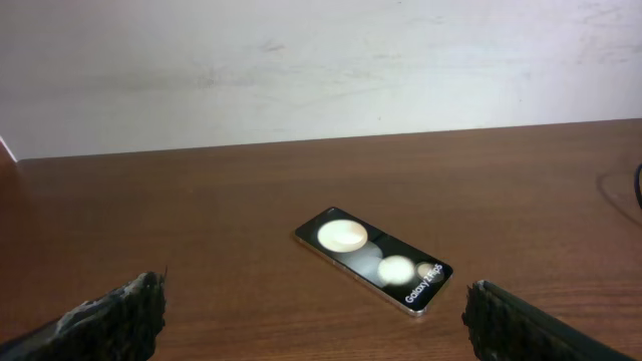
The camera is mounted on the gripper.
what length is the phone
[A] 293 mm
[B] 166 mm
[C] 94 mm
[D] 53 mm
B
Depth reading at the phone?
[A] 336 mm
[B] 144 mm
[C] 220 mm
A
